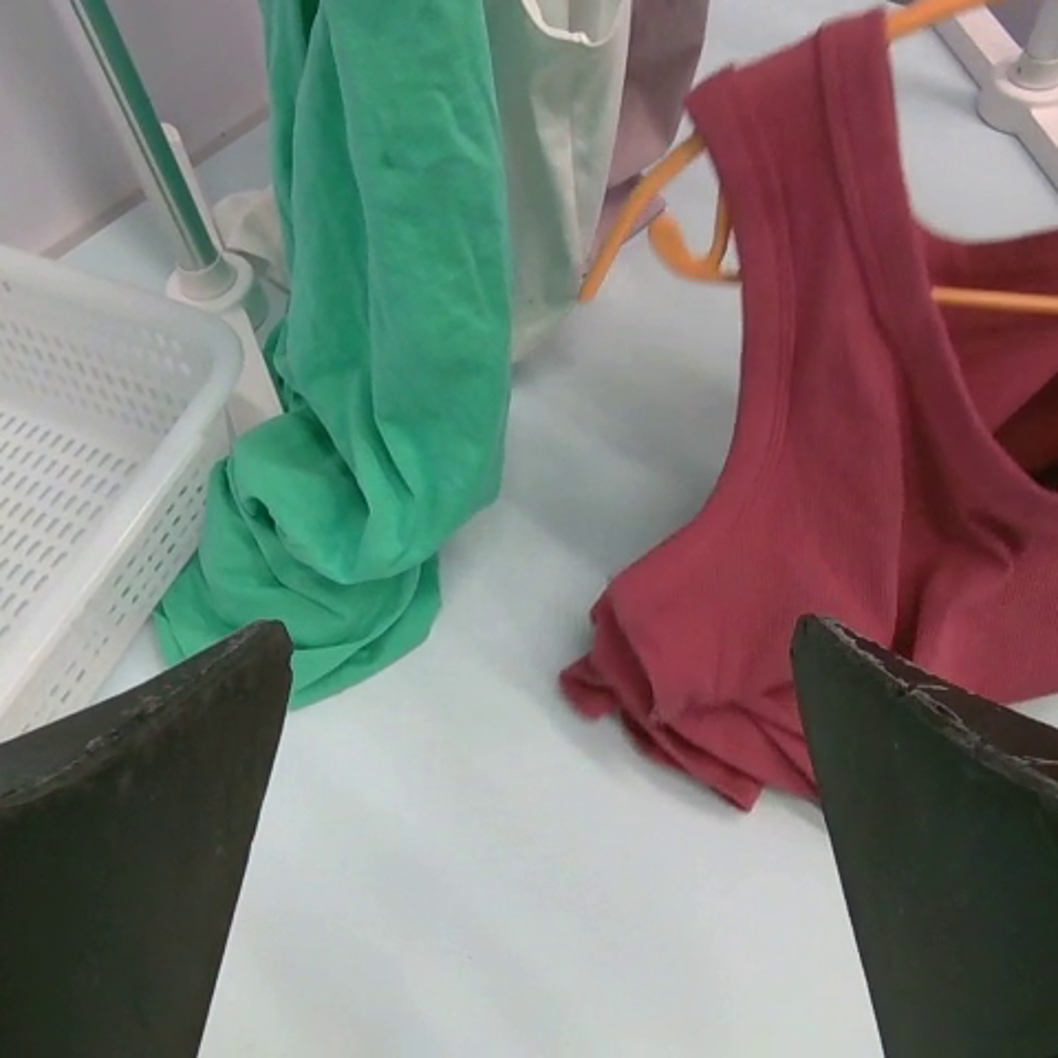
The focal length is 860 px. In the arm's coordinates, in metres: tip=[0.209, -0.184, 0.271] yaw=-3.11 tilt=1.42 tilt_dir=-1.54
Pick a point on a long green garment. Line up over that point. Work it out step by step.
Long green garment: pixel (338, 501)
Going straight down, the gripper lands at: (583, 889)
Gap right in the image ≈ -0.107 m
Gap up in the image ≈ 0.160 m
Image right, in the arm's axes = (cos(yaw), sin(yaw)) = (cos(-3.11), sin(-3.11)) = (-1.000, -0.032)
Image up, in the arm's axes = (-sin(yaw), cos(yaw)) = (0.032, -1.000)
Move = gap right * image right + gap up * image up = -0.107 * (-1.000, -0.032) + 0.160 * (0.032, -1.000) = (0.112, -0.157) m
Target = tip + move = (0.209, -0.184) + (0.112, -0.157) = (0.321, -0.341) m
Length of the move = sqrt(0.112^2 + (-0.157)^2) = 0.193 m
Lined up to begin with (within 0.02 m)? 0.193 >= 0.02, so no
